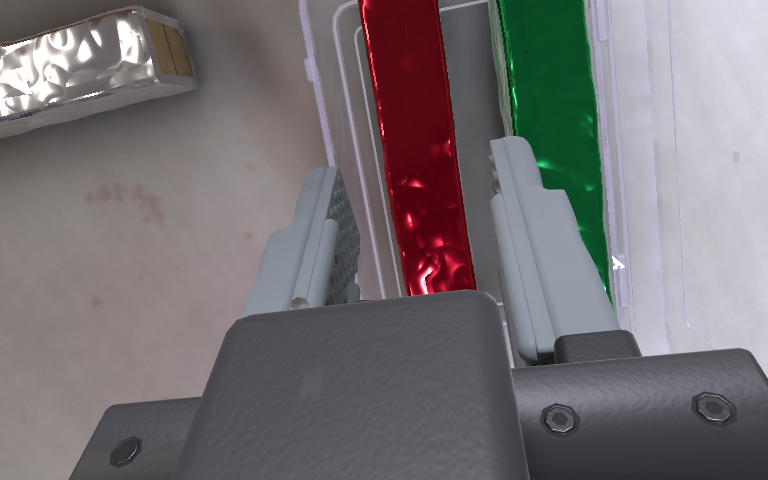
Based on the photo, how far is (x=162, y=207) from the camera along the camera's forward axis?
0.870 feet

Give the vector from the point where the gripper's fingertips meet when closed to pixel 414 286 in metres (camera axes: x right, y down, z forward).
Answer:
(0.002, 0.034, 0.060)

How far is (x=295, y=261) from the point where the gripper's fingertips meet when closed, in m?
0.053

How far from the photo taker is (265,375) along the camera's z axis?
0.052m

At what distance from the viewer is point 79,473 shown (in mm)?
74

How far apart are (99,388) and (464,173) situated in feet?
0.772

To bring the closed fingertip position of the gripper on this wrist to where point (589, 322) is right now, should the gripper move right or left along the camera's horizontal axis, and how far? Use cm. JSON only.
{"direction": "right", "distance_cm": 2.4}

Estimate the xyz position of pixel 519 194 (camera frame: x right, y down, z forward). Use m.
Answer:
(0.031, -0.011, 0.120)

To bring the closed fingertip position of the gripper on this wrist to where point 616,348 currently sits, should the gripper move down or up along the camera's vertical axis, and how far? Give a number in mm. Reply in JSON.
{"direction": "down", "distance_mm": 31}

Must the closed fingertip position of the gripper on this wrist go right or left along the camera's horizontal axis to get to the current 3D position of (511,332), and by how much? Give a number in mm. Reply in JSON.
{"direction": "right", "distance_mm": 18}

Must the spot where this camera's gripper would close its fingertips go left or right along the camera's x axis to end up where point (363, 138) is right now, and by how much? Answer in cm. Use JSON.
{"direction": "left", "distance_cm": 2.1}

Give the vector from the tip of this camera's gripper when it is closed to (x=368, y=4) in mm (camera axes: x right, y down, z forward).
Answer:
(-17, -73, 37)

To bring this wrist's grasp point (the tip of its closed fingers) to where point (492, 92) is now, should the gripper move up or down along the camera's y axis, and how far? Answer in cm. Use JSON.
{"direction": "up", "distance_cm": 5.2}

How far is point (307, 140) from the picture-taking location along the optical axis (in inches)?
9.80

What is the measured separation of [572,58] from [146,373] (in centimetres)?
26.4

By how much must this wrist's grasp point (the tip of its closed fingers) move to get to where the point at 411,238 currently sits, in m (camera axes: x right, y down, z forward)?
(0.000, 0.014, 0.055)

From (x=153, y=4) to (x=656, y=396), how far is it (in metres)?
0.261

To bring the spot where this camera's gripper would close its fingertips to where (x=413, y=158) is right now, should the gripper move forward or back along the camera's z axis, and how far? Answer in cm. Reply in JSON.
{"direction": "forward", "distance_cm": 4.7}

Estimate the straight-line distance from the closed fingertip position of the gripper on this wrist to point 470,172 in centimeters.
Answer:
9.3

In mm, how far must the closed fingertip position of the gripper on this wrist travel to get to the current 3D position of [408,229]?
55
